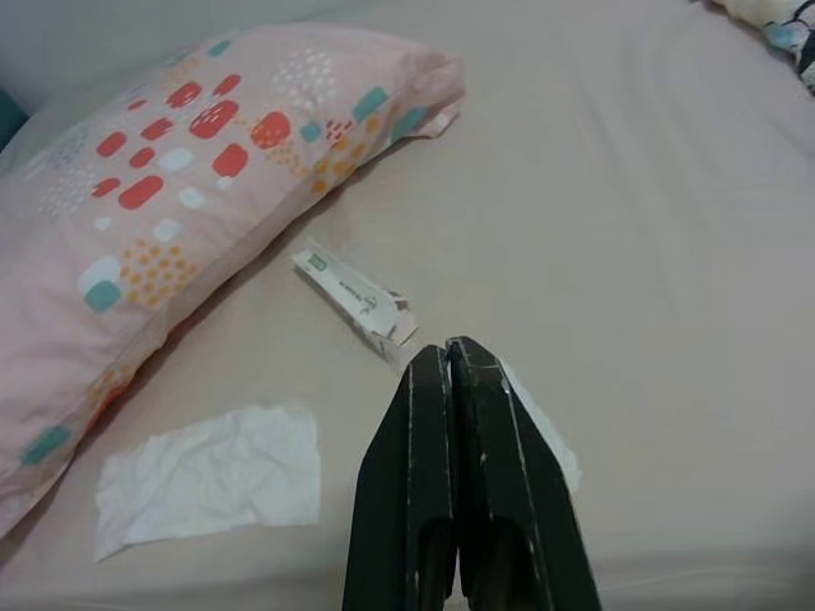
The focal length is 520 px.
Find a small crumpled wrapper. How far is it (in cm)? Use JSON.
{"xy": [355, 290], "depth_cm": 43.0}
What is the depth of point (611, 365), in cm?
38.3
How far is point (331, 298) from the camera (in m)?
0.440
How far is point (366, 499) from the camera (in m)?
0.067
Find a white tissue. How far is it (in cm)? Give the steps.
Location: (209, 479)
Edges: (195, 423), (213, 533)
Size in the image = √((213 - 195)² + (533 - 423)²) = 111 px
Actual size ≈ 9.1 cm
Depth = focal length × actual size / size in the image = 520 × 9.1 / 111 = 42.6 cm
